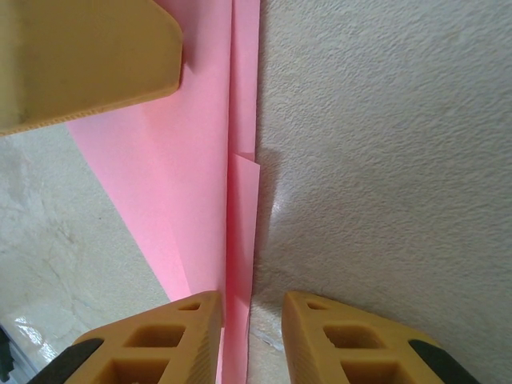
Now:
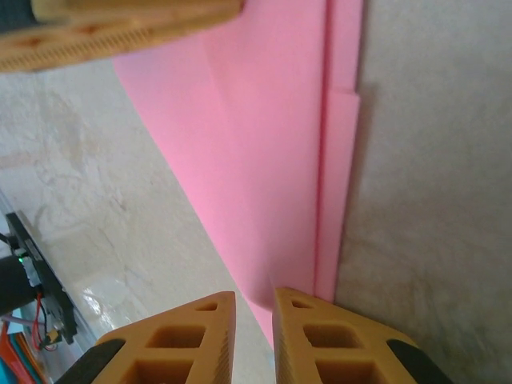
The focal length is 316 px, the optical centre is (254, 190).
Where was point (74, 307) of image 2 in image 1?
[11, 341]
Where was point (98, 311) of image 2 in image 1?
[39, 341]
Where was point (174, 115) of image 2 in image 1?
[120, 162]
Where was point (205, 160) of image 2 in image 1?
[150, 202]
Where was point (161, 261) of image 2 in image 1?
[110, 289]
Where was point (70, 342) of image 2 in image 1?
[6, 379]
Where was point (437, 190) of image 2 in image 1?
[323, 234]
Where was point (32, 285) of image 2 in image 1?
out of view
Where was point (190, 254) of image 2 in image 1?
[139, 282]
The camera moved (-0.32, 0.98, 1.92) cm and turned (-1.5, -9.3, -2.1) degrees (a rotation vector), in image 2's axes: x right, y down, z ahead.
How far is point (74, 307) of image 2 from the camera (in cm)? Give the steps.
Match in image 1: (11, 341)
Lens distortion: small
With the camera's turn undone = (11, 341) rotated by (1.5, 9.3, 2.1) degrees = (82, 309)
Parallax in x = 82 - 74 = 8 px, too small to triangulate
Depth by eye ~ 32.0 cm
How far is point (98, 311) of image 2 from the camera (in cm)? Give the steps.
Match in image 1: (39, 341)
Lens distortion: small
With the camera's turn undone = (39, 341) rotated by (1.5, 9.3, 2.1) degrees = (104, 312)
Parallax in x = 104 - 98 = 6 px, too small to triangulate
Depth by eye ~ 25.6 cm
